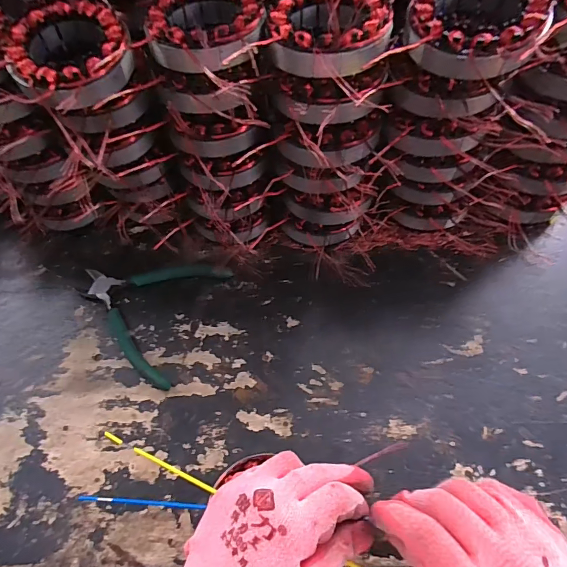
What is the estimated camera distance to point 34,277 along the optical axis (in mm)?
409

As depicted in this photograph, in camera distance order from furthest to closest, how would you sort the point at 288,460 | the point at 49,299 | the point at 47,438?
the point at 49,299, the point at 47,438, the point at 288,460

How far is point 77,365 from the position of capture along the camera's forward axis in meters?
0.352

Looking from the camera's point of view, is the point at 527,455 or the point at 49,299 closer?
the point at 527,455

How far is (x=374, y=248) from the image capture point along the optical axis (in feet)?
1.398

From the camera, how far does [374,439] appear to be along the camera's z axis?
327 millimetres

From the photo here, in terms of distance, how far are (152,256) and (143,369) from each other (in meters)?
0.126

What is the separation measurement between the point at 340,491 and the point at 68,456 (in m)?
0.225

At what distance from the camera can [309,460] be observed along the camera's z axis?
313 mm

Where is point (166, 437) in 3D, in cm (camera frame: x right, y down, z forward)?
(-9.8, 12.9, 32.1)

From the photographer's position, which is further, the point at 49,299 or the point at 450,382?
the point at 49,299

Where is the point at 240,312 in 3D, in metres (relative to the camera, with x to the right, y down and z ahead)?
(-0.042, 0.029, 0.387)

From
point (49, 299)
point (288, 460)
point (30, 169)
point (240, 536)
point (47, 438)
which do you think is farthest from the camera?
point (49, 299)

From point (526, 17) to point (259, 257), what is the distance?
0.865ft

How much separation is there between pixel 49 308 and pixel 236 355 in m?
0.198

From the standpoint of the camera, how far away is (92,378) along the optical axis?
34.8cm

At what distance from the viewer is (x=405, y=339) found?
1.235ft

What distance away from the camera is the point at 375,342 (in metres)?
0.374

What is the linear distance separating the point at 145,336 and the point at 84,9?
0.859 feet

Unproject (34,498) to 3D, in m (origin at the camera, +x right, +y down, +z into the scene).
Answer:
(-0.196, 0.170, 0.292)

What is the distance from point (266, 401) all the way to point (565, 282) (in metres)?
0.304

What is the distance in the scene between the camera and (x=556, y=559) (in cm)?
20.9

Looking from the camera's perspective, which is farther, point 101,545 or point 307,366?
point 307,366
